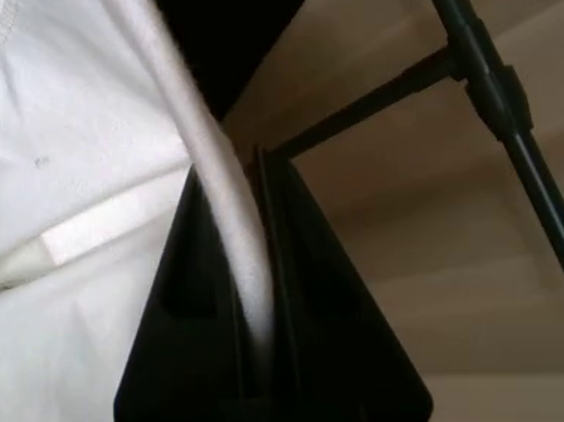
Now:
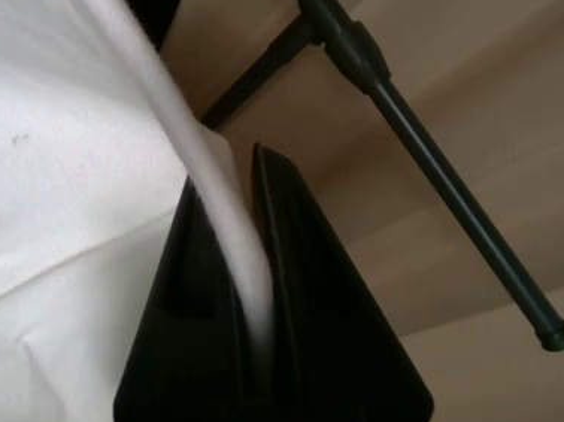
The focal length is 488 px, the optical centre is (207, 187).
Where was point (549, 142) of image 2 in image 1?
out of view
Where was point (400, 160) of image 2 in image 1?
[508, 199]
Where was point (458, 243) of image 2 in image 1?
[553, 297]
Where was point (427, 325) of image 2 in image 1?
[497, 369]
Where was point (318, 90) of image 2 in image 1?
[434, 110]
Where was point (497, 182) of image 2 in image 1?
out of view
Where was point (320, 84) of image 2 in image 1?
[437, 105]
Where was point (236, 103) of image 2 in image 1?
[355, 119]
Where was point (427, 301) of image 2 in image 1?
[503, 346]
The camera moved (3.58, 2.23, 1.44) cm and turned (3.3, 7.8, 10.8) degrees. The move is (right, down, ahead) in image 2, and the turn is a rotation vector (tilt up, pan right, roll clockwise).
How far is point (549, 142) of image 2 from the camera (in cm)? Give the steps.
Match in image 1: out of view, so can't triangulate
Depth by eye ≈ 48.0 cm
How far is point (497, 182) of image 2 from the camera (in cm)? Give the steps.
Match in image 1: out of view, so can't triangulate
Depth by eye ≈ 52.5 cm
